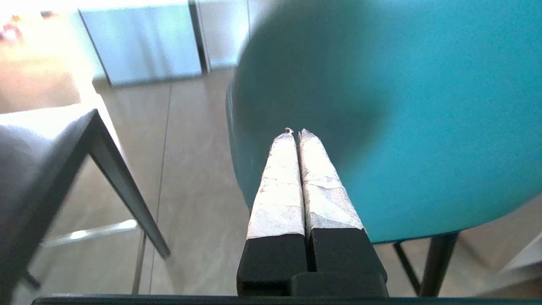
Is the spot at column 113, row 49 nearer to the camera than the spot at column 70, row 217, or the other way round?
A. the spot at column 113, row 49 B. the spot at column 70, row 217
B
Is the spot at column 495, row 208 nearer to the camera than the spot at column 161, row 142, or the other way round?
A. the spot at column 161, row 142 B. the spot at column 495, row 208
B
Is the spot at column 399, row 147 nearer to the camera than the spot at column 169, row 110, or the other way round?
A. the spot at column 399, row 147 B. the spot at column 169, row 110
A
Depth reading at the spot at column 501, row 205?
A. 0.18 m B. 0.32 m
B
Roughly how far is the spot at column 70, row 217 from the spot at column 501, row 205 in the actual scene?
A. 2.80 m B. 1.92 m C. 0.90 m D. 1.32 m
D
